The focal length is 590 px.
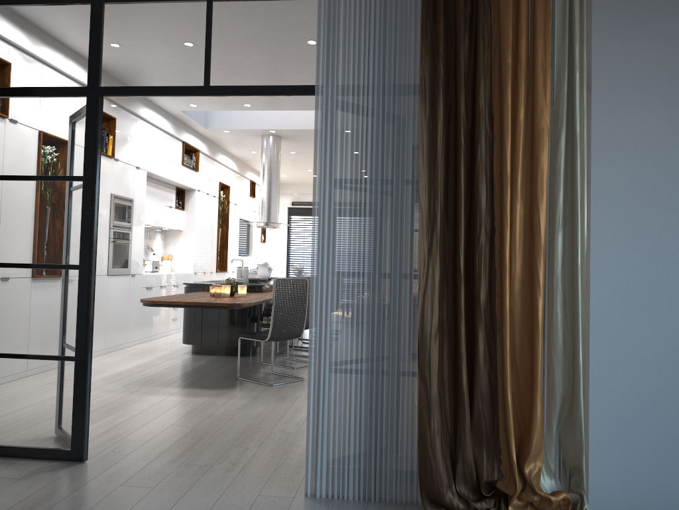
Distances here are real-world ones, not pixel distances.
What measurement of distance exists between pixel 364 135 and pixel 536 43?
943mm

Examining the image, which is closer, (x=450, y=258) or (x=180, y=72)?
(x=450, y=258)

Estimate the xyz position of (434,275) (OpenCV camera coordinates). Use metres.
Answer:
(0.45, 0.17, 2.77)

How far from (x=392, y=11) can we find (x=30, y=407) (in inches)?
117

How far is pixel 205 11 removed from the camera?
3381 mm

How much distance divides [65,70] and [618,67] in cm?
304

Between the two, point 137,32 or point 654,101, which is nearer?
point 654,101

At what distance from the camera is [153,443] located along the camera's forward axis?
3707 millimetres

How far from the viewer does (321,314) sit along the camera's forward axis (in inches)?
117

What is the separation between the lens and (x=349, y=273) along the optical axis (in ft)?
9.76

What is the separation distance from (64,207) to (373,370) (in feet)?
6.62

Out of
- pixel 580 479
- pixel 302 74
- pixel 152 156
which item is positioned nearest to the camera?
pixel 580 479

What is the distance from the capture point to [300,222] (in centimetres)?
1640

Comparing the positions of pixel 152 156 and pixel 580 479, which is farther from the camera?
pixel 152 156

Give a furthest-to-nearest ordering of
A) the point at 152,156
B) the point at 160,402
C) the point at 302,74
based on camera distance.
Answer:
1. the point at 152,156
2. the point at 160,402
3. the point at 302,74

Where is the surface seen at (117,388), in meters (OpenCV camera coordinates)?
(-1.99, 1.33, 5.27)

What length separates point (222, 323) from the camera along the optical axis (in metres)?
7.12

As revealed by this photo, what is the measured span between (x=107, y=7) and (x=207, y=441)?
272 cm

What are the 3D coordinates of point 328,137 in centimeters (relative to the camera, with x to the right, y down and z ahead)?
(-6, -52, 300)

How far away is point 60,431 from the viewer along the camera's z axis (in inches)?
132

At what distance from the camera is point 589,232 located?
115 inches

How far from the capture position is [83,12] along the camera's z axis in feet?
11.3

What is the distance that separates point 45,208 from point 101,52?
38.0 inches
